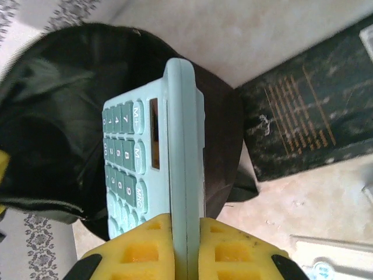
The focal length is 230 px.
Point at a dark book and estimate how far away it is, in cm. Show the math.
Position in the image: (303, 122)
Edges: (302, 52), (331, 163)
Size in the image = √((331 − 302)² + (163 − 52)²) = 115 px
Real size ≈ 14.4 cm
Depth = focal length × real size ÷ size in the image = 230 × 14.4 ÷ 115 = 28.8 cm
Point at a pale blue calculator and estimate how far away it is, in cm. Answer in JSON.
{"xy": [174, 146], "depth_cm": 7.4}
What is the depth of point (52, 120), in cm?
25.6
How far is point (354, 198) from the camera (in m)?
0.269
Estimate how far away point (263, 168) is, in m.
0.315
